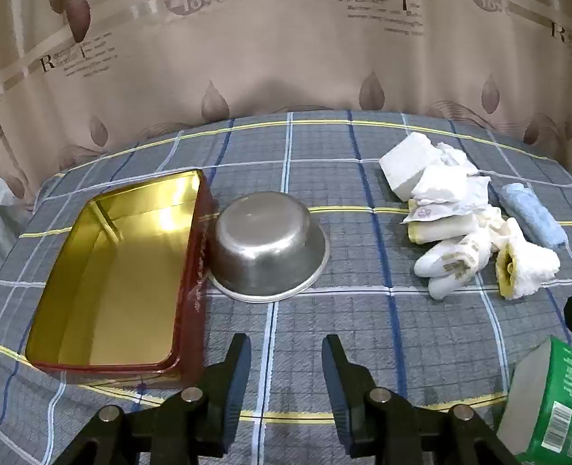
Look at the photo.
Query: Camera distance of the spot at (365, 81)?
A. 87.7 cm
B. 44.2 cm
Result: B
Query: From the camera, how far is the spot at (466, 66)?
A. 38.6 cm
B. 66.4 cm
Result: A
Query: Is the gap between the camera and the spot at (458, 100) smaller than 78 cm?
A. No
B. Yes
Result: B
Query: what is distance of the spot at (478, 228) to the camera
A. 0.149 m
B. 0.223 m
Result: B
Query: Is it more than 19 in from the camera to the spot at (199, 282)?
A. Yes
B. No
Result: B
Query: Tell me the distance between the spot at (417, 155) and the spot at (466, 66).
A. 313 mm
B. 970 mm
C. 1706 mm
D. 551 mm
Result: A
